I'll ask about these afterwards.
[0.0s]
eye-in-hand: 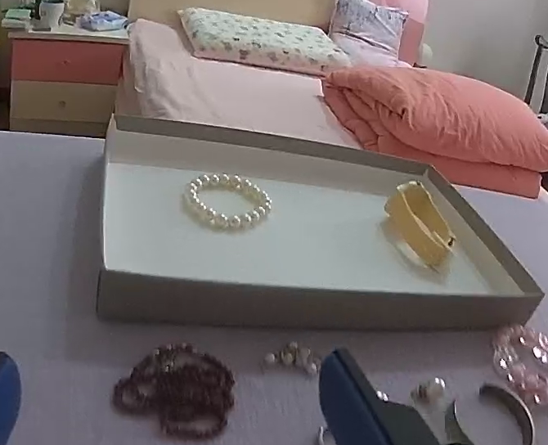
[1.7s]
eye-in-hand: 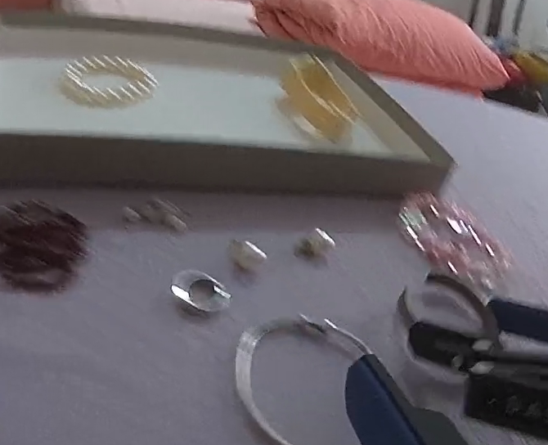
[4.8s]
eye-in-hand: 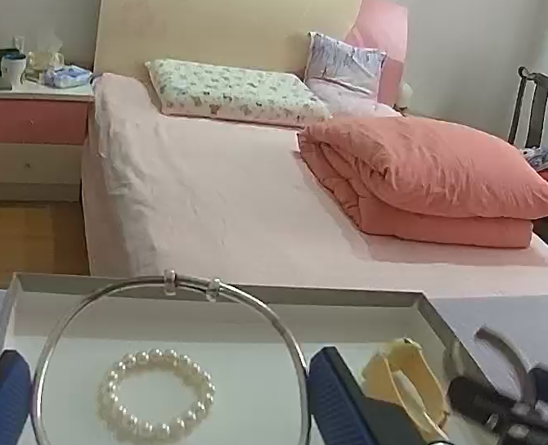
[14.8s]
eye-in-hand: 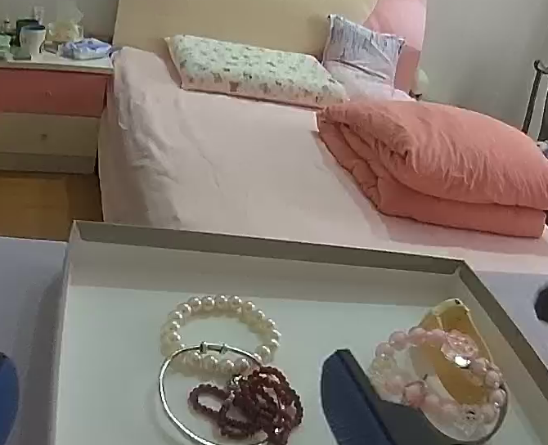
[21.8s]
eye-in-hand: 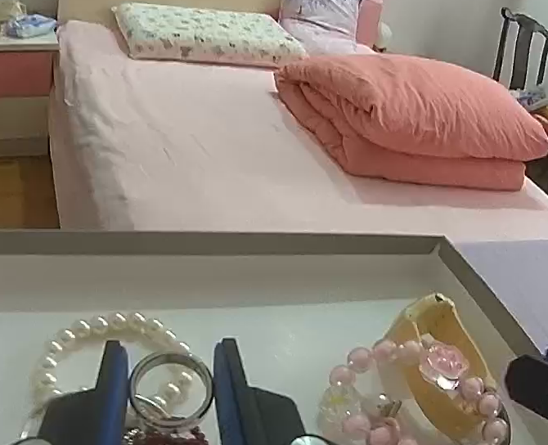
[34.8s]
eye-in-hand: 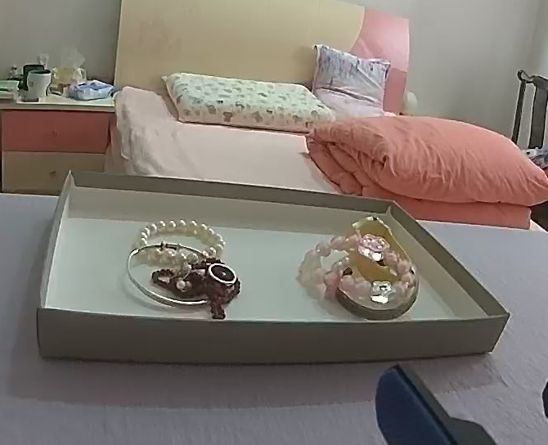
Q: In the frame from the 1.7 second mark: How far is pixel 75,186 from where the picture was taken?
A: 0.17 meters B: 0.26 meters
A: B
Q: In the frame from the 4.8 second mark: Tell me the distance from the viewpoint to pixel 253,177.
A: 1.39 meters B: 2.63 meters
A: A
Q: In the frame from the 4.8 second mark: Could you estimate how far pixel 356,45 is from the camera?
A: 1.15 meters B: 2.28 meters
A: B
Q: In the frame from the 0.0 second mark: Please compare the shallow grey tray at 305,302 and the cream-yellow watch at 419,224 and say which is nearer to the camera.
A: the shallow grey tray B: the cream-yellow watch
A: A
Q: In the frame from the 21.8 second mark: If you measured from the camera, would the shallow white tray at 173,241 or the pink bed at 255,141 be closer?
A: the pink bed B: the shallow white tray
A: B
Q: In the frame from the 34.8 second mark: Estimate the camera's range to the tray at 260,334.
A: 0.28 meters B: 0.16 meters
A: A
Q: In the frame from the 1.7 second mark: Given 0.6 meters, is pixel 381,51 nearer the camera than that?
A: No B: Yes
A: A
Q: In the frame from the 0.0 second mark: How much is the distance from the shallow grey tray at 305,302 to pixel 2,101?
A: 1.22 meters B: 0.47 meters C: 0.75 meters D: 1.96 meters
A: D
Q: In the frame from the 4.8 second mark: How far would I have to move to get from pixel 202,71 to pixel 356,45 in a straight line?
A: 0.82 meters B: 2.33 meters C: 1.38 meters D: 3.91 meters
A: A
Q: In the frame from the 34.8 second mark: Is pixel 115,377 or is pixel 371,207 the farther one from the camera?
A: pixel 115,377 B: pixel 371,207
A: B
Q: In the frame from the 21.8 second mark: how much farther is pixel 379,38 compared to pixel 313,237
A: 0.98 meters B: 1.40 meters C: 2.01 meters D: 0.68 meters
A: C
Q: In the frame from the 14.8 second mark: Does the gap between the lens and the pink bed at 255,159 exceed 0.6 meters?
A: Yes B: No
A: A
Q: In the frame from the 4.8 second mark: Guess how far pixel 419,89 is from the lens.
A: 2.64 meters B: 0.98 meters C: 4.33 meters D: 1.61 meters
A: A
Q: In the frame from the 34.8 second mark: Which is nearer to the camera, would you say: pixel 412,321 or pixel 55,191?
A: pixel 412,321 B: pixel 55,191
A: A
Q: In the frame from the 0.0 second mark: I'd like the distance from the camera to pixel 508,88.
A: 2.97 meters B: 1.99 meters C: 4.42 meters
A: A
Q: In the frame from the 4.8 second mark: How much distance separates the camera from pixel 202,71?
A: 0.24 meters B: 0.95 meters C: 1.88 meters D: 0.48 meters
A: C
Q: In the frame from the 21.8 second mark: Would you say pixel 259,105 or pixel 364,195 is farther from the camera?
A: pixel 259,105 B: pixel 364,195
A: A
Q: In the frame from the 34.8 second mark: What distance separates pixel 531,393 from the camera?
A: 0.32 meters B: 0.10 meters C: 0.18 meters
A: A
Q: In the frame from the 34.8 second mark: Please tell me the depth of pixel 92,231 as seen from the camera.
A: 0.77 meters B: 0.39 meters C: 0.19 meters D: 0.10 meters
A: B
